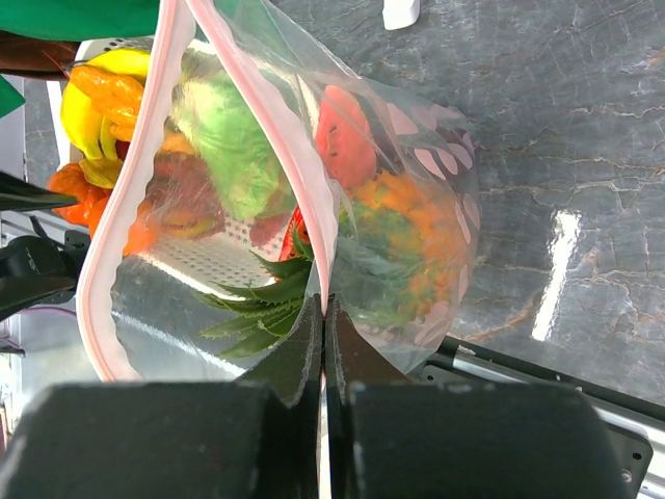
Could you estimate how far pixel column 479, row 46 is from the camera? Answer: About 36.2 cm
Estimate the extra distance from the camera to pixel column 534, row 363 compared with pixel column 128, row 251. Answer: About 21.9 cm
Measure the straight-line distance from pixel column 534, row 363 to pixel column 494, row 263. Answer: About 10.1 cm
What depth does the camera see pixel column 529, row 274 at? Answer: About 37.0 cm
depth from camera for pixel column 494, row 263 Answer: About 38.2 cm
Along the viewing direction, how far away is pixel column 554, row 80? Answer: About 34.0 cm
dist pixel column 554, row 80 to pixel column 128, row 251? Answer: About 35.4 cm
